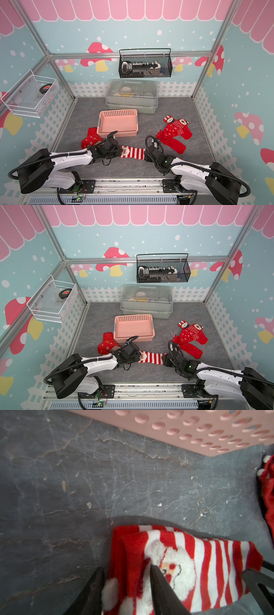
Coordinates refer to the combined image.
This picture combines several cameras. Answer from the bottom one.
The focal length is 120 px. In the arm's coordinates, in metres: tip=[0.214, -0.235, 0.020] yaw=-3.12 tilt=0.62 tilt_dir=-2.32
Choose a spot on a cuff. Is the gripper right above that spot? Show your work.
Cuff: pixel (135, 545)
Where the gripper would land: (125, 574)
Offset right in the picture ~ 0.003 m
Offset up in the picture ~ 0.026 m
Picture right, in the arm's axes = (cos(yaw), sin(yaw)) = (cos(-3.12), sin(-3.12)) = (-1.000, -0.022)
Picture up, in the arm's axes = (-sin(yaw), cos(yaw)) = (0.022, -1.000)
Move = offset right * picture right + offset up * picture up = 0.003 * (-1.000, -0.022) + 0.026 * (0.022, -1.000) = (-0.002, -0.026) m
Goal = tip + move = (0.214, -0.235) + (-0.002, -0.026) = (0.212, -0.261) m
Length of the move = sqrt((-0.002)**2 + (-0.026)**2) = 0.026 m
Lined up (within 0.02 m)? 0.026 >= 0.02, so no
